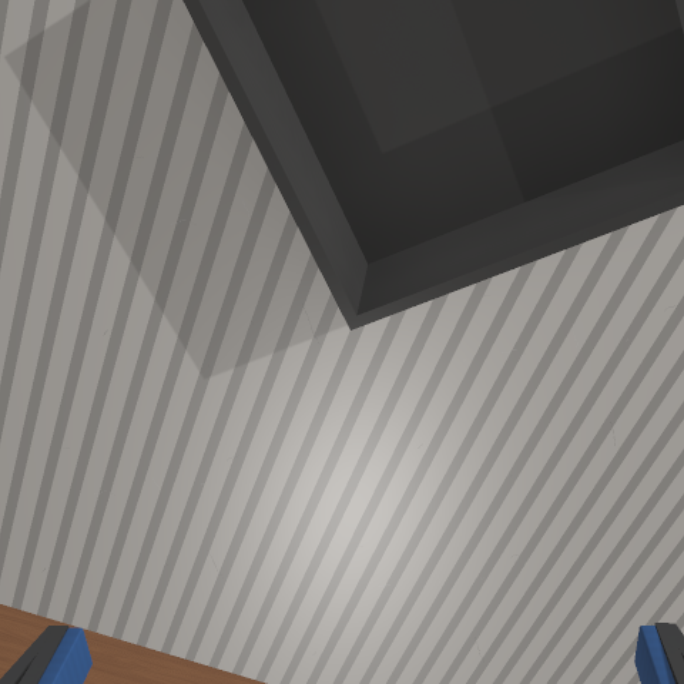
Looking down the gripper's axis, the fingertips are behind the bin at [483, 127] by 24.3 cm.
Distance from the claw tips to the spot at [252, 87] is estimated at 21.2 cm.
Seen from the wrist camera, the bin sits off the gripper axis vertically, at 2.9 cm up.
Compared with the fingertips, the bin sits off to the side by 3.3 cm right.
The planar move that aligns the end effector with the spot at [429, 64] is 1.1 cm right and 5.4 cm up.
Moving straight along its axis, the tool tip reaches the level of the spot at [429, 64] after 24.2 cm.
